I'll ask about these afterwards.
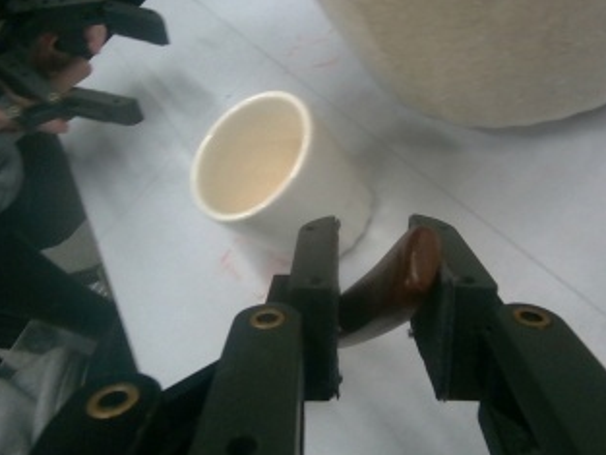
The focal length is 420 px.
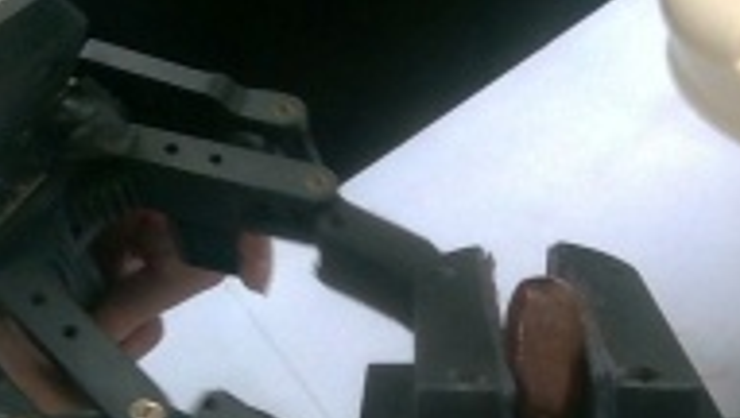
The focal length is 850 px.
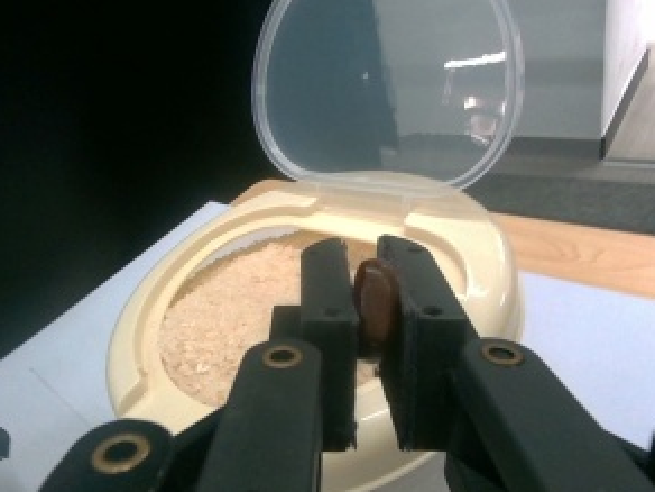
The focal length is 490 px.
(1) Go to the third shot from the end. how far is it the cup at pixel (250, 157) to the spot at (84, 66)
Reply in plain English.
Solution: Measured point to point, the cup at pixel (250, 157) and the spot at (84, 66) are 0.220 m apart.
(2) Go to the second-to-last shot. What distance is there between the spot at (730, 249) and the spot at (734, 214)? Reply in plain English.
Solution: Taking depth into account, the spot at (730, 249) and the spot at (734, 214) are 0.024 m apart.
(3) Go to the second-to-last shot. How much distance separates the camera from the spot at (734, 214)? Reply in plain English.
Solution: Seen from the camera, the spot at (734, 214) lies at a depth of 0.346 m.
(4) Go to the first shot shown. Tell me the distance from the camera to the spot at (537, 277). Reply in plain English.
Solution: Relative to the camera, the spot at (537, 277) sits at a depth of 0.163 m.
